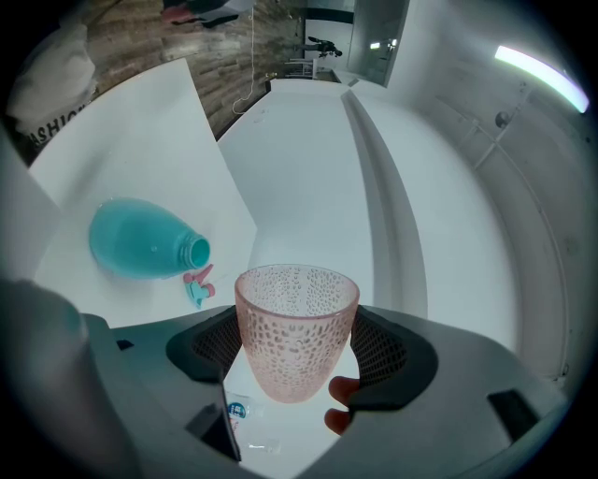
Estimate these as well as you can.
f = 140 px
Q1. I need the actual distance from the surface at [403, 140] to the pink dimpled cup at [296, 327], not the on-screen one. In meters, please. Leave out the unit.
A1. 1.531

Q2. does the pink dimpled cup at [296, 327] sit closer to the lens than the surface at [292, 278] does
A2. Yes.

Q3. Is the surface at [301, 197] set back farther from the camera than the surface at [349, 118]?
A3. No.

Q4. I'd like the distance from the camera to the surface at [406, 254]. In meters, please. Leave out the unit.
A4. 0.579

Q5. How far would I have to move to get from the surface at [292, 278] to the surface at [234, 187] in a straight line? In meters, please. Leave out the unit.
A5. 0.374

